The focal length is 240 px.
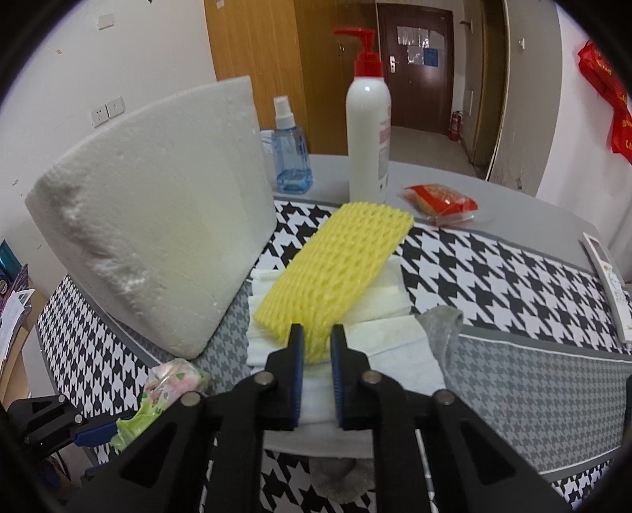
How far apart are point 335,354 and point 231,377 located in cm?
9.5

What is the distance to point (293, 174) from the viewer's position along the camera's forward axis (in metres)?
0.297

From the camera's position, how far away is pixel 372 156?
21.0cm

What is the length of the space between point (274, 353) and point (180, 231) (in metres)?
0.091

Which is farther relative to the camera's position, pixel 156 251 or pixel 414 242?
pixel 414 242

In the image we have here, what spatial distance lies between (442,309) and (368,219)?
7.9cm

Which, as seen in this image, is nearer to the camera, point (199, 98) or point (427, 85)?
point (199, 98)

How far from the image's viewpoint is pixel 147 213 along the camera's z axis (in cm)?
10.0

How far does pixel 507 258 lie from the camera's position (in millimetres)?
197

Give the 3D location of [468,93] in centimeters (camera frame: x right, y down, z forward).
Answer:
(190.2, -219.4, 196.6)

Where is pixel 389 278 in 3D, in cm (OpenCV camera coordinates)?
(5.6, 0.8, 18.1)

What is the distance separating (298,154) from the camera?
0.277 meters

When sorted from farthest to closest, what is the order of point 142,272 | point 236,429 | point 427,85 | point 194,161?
point 427,85 > point 194,161 > point 142,272 > point 236,429

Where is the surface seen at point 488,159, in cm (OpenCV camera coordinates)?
(181.2, -115.8, 188.0)

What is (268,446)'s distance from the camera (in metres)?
0.111

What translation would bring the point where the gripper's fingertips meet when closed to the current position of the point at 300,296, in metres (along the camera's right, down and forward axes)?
(-0.010, -0.020, 0.013)

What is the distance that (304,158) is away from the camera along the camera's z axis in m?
0.288

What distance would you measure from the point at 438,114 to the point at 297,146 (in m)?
3.616

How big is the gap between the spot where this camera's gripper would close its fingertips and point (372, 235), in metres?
0.067

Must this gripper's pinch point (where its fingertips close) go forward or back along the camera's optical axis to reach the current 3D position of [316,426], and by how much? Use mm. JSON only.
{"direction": "back", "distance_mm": 18}

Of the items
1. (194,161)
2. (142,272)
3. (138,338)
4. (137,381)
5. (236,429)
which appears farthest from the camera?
(138,338)

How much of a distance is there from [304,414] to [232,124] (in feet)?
0.636

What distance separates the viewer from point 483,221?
0.786ft

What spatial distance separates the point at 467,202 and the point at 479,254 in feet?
0.206

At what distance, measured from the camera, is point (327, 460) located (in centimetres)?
10.0

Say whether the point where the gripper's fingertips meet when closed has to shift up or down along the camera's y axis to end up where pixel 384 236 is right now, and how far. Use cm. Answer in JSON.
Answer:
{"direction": "up", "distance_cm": 5.6}
